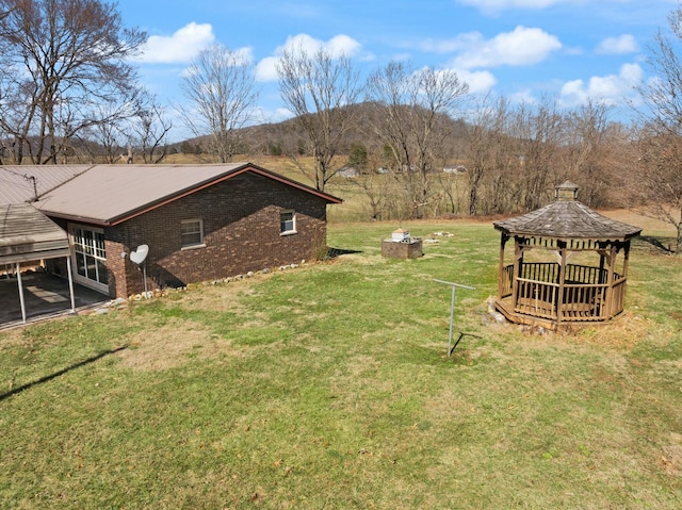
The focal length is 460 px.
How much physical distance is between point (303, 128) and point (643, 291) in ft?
90.8

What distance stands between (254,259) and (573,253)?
528 inches

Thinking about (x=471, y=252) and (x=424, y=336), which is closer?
(x=424, y=336)

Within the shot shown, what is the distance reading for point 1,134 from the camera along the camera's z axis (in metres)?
28.6

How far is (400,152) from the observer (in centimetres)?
3591

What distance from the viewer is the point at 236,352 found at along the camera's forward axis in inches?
377

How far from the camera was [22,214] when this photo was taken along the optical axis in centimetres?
1281

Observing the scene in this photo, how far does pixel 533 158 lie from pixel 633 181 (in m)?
16.4

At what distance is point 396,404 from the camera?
7480mm

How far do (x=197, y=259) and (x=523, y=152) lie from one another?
1159 inches

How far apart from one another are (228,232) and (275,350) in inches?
276

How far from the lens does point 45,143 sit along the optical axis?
107ft

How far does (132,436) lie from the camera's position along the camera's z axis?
6645mm

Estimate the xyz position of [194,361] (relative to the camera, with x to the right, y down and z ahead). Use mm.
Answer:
(-2951, 2146, 9172)

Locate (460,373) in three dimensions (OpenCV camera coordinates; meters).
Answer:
(2.25, 2.22, 8.55)

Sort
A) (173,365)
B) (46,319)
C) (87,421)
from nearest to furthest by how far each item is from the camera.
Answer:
(87,421), (173,365), (46,319)

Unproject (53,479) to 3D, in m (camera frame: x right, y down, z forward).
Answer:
(-3.61, 2.83, 5.72)

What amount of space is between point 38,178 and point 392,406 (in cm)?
1685

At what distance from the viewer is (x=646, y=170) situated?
19.3 metres

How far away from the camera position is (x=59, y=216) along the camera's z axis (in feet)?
46.4

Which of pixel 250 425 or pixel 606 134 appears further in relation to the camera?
pixel 606 134

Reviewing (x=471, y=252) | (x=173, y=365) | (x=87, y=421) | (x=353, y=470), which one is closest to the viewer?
(x=353, y=470)

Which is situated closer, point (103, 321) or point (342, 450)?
point (342, 450)
